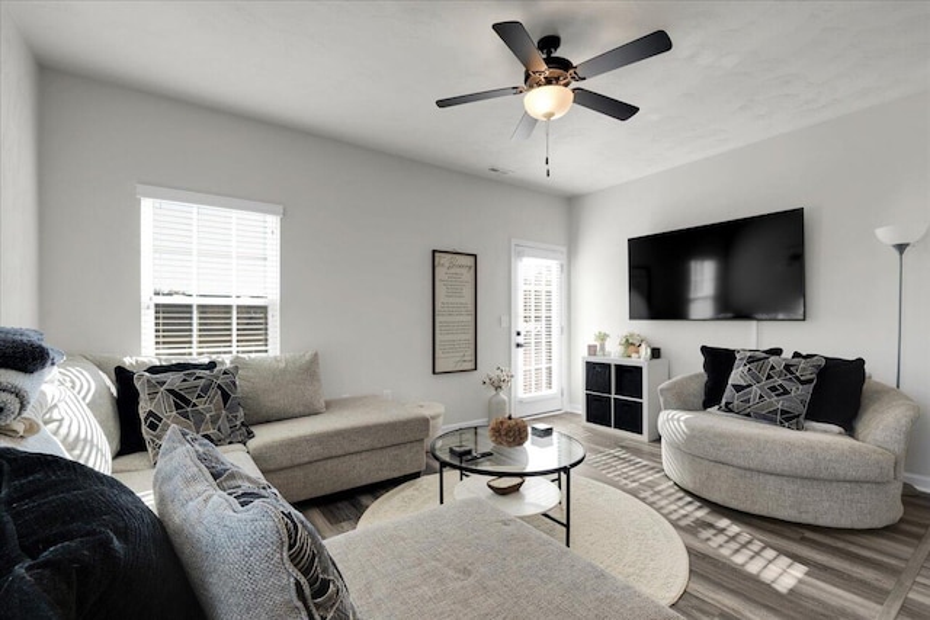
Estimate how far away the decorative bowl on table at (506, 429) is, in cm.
257.6
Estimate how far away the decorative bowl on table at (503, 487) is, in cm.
234.0
